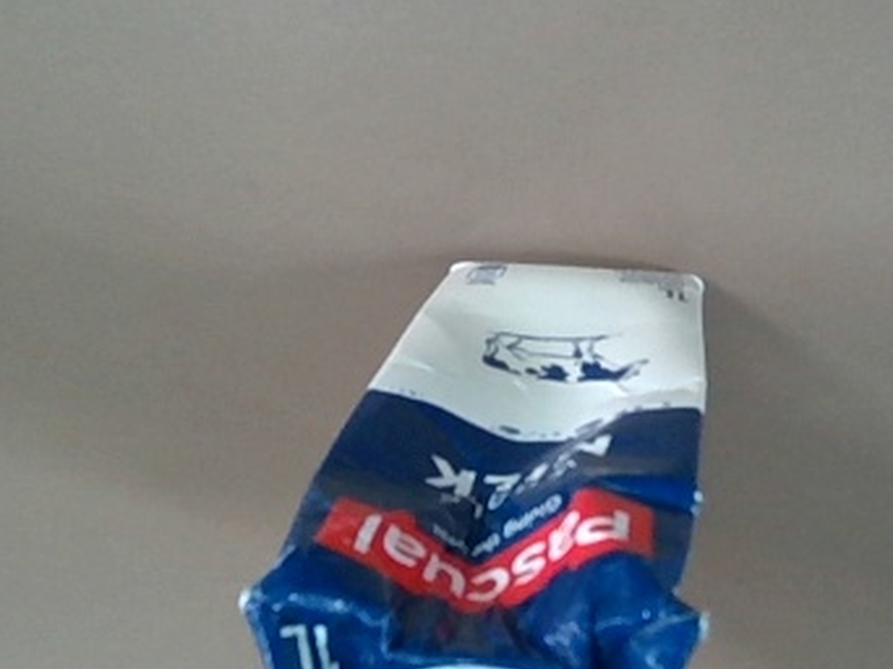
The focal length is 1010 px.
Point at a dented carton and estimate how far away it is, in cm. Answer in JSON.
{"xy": [510, 539], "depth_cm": 14.6}
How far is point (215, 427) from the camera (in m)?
0.34
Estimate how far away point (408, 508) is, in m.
0.15
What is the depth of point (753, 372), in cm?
31.4
